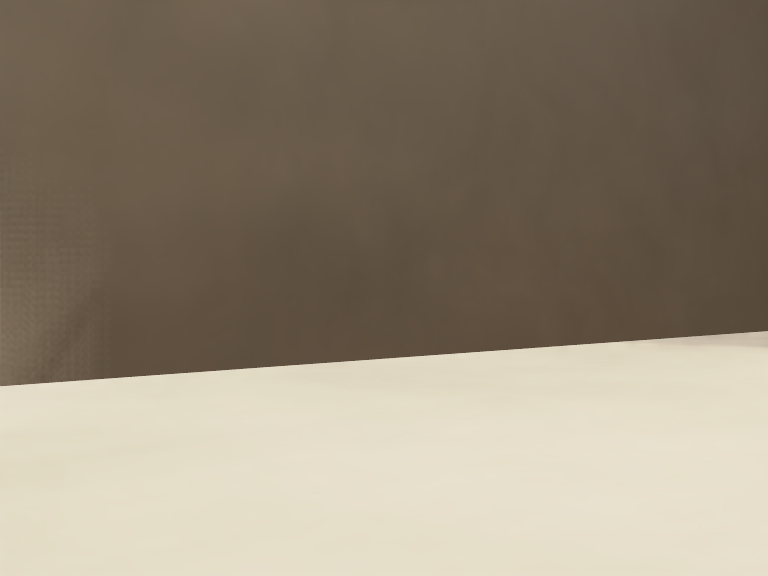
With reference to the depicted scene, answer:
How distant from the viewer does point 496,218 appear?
1817 millimetres

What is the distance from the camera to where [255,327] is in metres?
1.46

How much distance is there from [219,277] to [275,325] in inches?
6.17

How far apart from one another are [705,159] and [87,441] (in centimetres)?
240.3

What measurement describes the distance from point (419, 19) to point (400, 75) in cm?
14.8

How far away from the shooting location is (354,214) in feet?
5.21

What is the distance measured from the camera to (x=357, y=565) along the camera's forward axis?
13.3 centimetres

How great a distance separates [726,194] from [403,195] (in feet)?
4.27

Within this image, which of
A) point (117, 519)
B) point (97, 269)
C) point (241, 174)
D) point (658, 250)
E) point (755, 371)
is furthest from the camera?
point (658, 250)

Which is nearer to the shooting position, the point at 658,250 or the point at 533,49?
the point at 533,49

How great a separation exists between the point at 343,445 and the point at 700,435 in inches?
4.77

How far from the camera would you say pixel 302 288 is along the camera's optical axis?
1.52 meters

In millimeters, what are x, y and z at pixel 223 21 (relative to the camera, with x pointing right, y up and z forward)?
(-317, 526, 1414)

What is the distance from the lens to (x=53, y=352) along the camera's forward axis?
1.26m

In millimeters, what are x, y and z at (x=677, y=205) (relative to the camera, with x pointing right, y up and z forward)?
(911, 256, 2225)

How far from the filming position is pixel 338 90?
1.56 metres

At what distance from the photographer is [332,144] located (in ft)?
5.10

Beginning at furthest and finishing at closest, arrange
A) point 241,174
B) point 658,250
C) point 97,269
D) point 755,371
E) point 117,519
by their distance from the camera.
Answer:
point 658,250 > point 241,174 > point 97,269 > point 755,371 > point 117,519

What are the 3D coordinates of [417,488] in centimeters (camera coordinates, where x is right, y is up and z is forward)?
(0.8, -5.1, 18.1)

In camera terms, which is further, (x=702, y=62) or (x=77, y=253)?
(x=702, y=62)

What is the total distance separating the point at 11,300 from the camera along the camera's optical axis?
1.22 metres

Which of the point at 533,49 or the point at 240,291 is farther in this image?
the point at 533,49

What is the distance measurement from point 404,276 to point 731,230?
1.33 m
